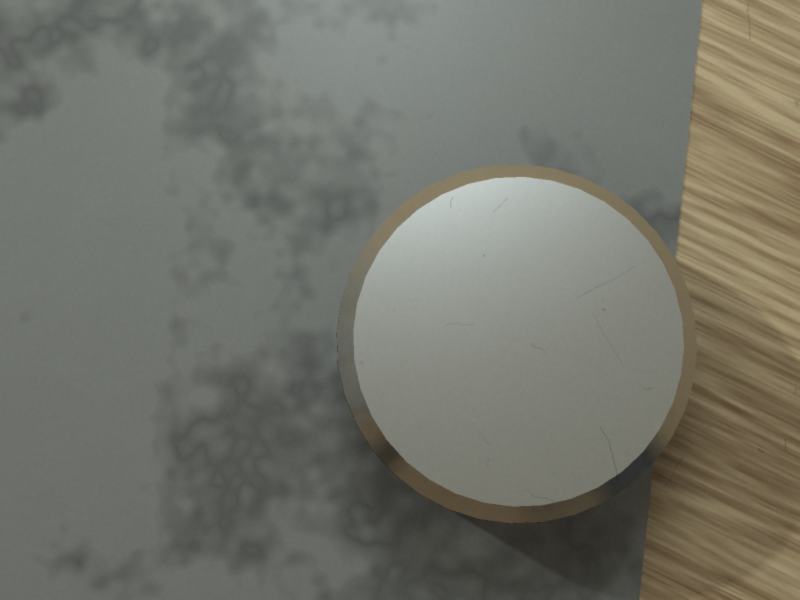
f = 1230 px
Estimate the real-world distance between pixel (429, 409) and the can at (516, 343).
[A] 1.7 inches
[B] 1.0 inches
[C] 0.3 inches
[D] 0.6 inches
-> [B] 1.0 inches
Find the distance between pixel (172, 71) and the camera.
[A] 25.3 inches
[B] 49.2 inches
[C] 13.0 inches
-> [C] 13.0 inches
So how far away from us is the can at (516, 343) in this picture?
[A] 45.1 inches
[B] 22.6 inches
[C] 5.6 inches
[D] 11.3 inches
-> [D] 11.3 inches
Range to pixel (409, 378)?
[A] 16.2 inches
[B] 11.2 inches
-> [B] 11.2 inches
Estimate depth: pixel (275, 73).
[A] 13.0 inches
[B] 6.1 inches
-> [A] 13.0 inches
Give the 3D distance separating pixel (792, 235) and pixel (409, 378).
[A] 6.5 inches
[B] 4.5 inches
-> [B] 4.5 inches
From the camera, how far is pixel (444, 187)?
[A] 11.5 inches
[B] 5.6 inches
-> [A] 11.5 inches
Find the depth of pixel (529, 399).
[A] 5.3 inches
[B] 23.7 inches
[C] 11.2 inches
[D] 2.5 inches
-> [C] 11.2 inches
